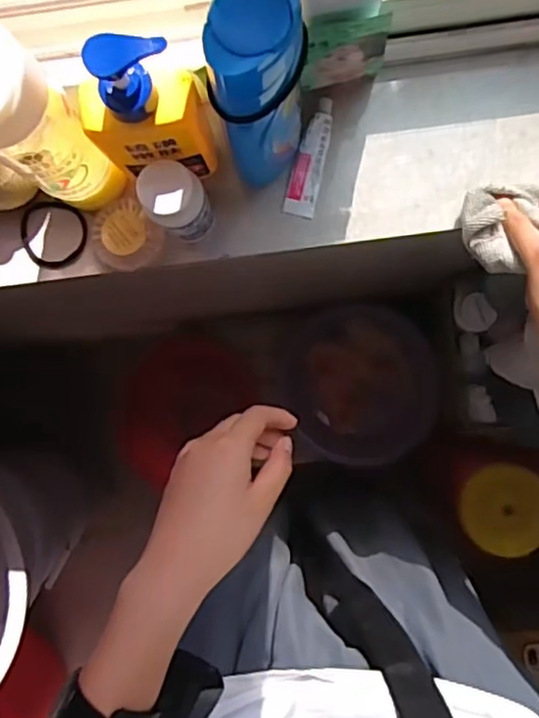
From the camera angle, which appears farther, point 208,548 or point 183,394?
point 183,394

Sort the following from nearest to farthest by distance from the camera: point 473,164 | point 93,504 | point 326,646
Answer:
point 473,164, point 326,646, point 93,504

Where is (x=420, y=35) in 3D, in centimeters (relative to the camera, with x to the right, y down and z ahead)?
(11.9, -25.4, 49.8)

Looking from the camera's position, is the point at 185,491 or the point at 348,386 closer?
the point at 185,491

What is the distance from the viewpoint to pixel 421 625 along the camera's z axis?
1.930 ft

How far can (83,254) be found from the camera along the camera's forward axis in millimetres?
511

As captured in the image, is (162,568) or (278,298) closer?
(162,568)

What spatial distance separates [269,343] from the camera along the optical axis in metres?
1.118

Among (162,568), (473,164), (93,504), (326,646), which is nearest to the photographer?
(162,568)

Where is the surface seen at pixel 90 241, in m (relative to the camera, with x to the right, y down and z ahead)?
(-0.139, -0.092, 0.501)

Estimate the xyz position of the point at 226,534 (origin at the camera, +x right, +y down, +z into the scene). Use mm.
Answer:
(-26, 102, 400)

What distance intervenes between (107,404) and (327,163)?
0.826m

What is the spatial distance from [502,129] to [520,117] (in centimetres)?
1.8

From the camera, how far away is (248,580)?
0.730 meters

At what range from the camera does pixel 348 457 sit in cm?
109.9

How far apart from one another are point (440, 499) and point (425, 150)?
0.693m

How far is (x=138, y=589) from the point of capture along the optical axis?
1.251 ft

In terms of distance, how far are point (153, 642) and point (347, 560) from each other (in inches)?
15.91

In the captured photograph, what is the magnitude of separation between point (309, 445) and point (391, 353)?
0.206 metres

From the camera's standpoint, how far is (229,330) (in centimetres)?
113.1

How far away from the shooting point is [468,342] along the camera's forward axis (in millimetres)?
885

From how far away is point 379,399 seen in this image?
1076 mm

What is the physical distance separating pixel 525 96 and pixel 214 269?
664 millimetres
